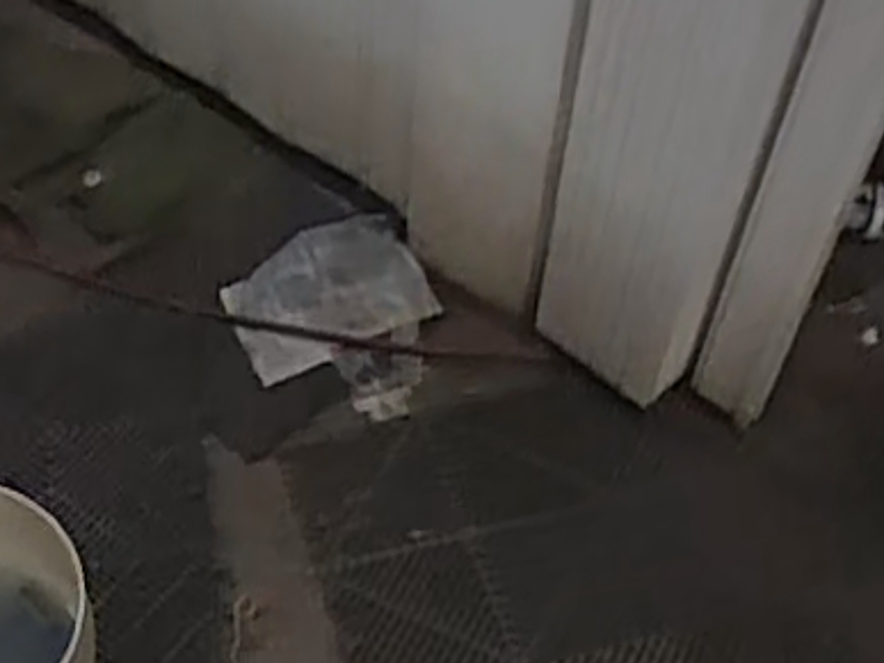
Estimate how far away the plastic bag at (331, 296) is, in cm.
195.1
